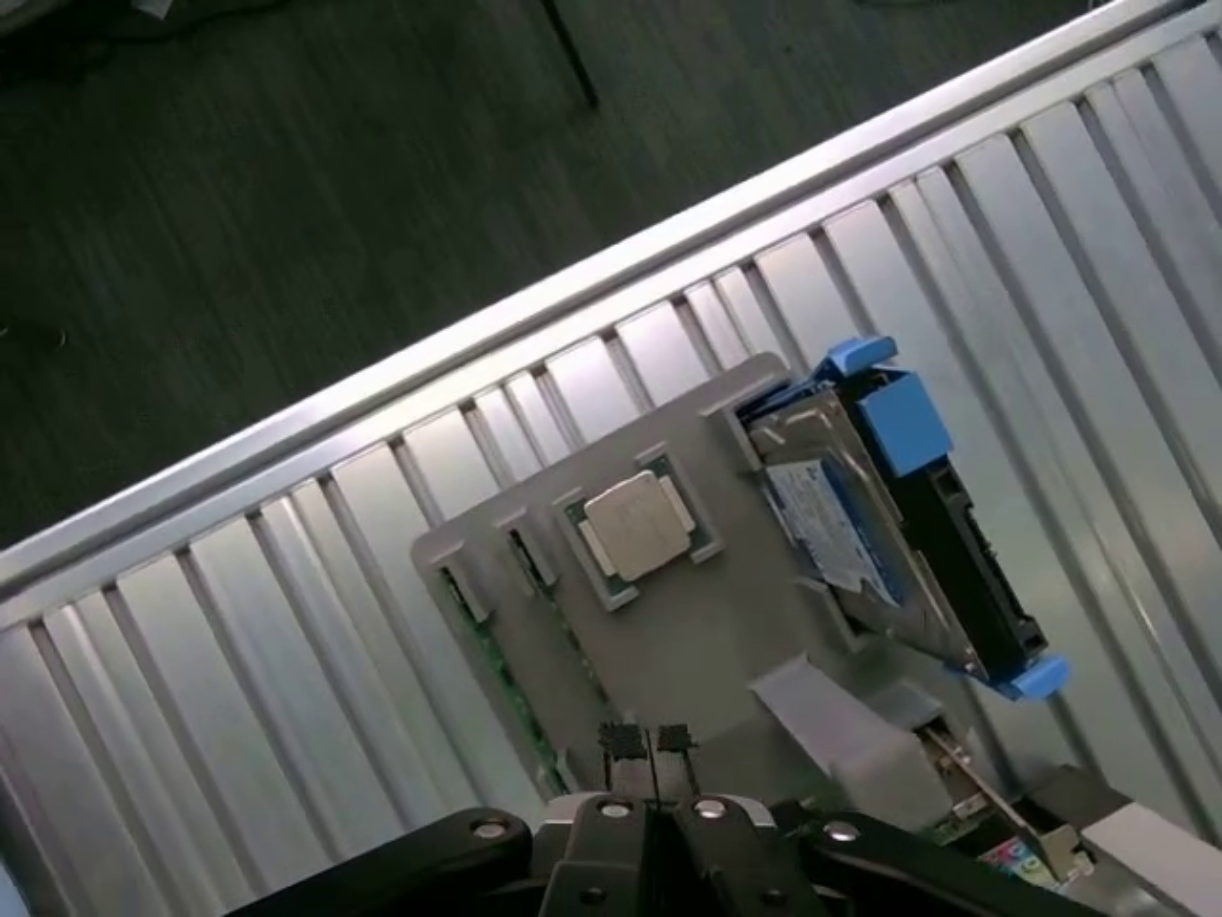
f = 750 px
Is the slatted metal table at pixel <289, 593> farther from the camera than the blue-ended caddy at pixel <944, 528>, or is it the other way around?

The slatted metal table.

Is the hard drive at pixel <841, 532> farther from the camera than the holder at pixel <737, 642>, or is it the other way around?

The holder.

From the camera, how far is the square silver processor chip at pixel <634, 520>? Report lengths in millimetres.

Around 357 millimetres.

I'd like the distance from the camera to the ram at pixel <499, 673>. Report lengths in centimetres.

Around 34.7 centimetres.

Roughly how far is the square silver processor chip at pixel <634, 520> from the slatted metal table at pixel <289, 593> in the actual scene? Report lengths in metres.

Around 0.177 metres.

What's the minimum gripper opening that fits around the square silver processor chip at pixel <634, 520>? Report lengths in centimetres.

Around 4.8 centimetres.

